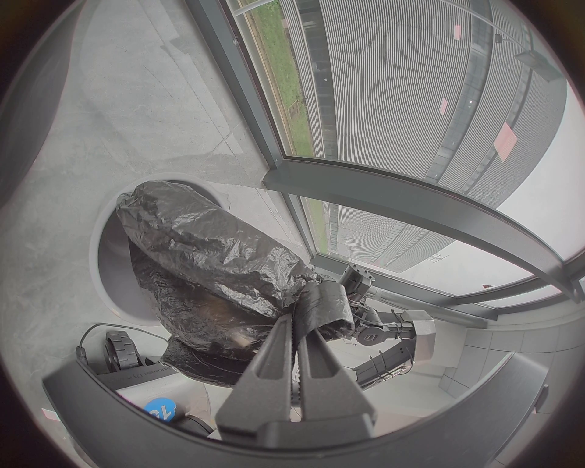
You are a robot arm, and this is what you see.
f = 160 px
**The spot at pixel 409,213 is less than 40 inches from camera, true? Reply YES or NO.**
YES

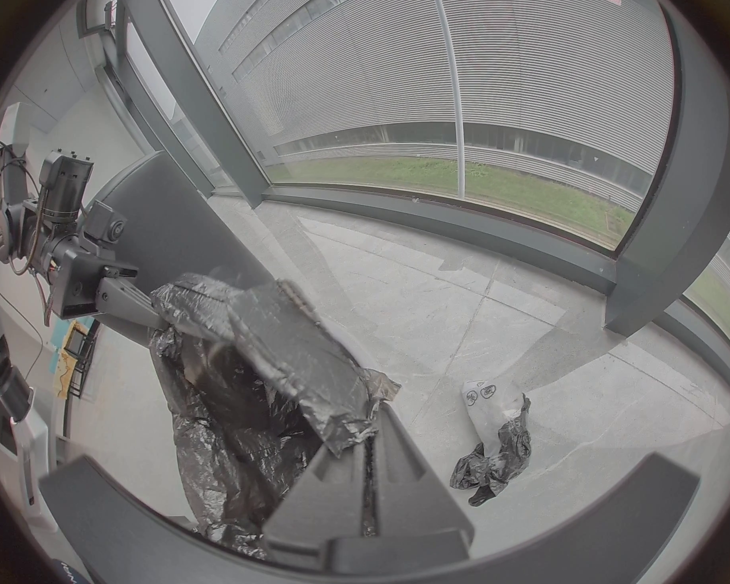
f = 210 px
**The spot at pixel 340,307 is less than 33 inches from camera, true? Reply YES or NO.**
YES

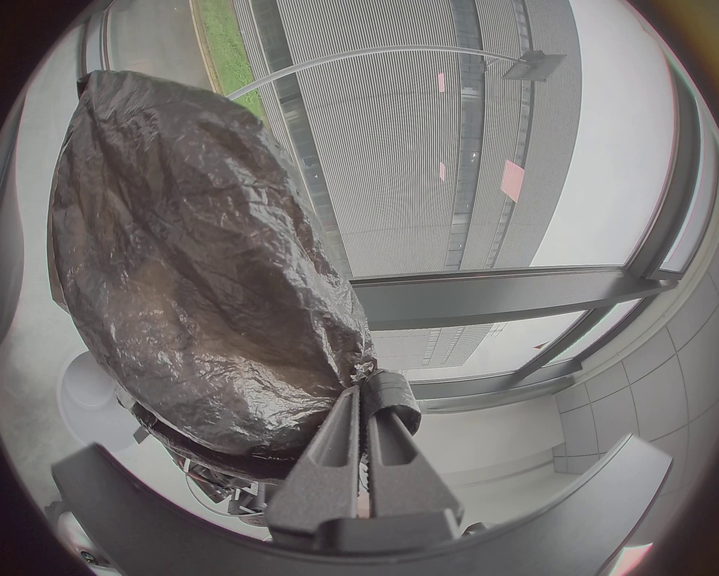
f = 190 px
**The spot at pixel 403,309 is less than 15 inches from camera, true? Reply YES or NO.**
NO

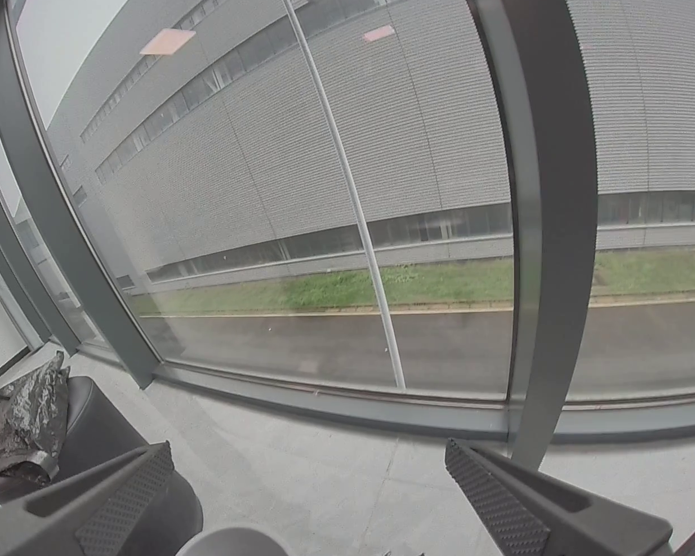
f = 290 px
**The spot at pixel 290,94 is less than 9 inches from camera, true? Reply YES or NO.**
NO

